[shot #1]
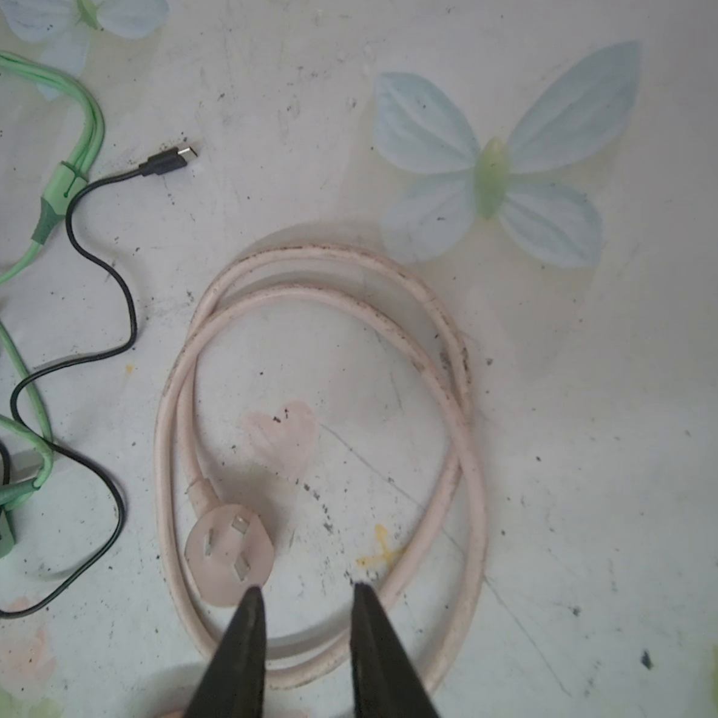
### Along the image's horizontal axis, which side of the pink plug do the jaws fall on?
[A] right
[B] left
[A] right

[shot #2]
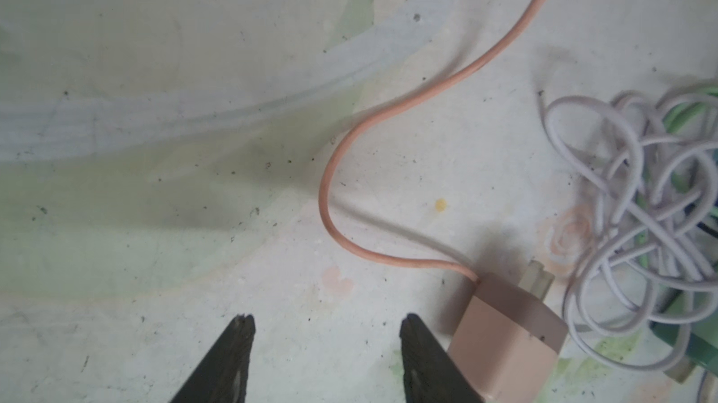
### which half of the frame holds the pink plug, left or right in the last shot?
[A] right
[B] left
[A] right

